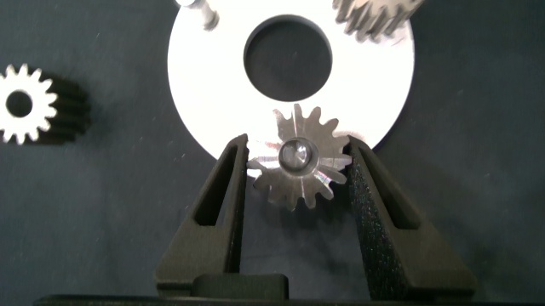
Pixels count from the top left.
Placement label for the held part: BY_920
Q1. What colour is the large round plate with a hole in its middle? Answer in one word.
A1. White

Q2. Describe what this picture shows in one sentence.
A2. A gripper holds a metal gear near a white disc with a central hole, with another gear on the disc and one more lying on the dark surface to the left.

Q3. Okay, the carrier disc at (204,93) versus the planetary gear at (299,168): which one's closer to the camera?
A3. The planetary gear

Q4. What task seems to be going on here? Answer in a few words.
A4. Assembling gears onto a disc

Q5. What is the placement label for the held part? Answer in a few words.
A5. BY_920

